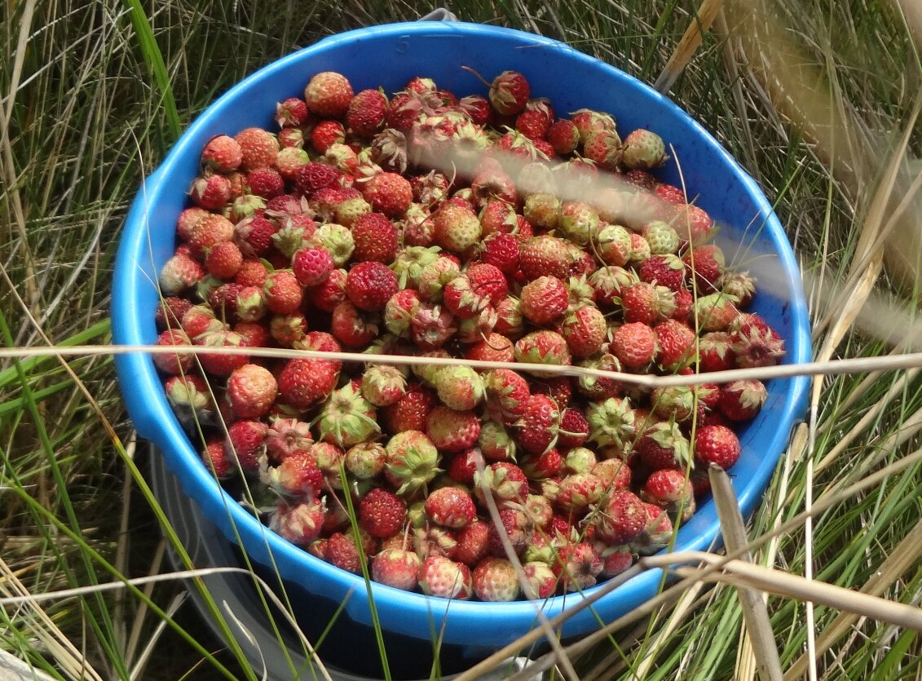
The breadth of the strawberry with green calyx @ column 346, row 418 is about 1.8 centimetres.
The pile of wild strawberries @ column 455, row 297 is approximately 18.7 centimetres in width.
The estimated width of the red ripe strawberry @ column 539, row 425 is 1.3 centimetres.
The overall length of the red ripe strawberry @ column 539, row 425 works out to 1.8 centimetres.
From the viewpoint of this photo, the pile of wild strawberries @ column 455, row 297 is 36.0 centimetres away.
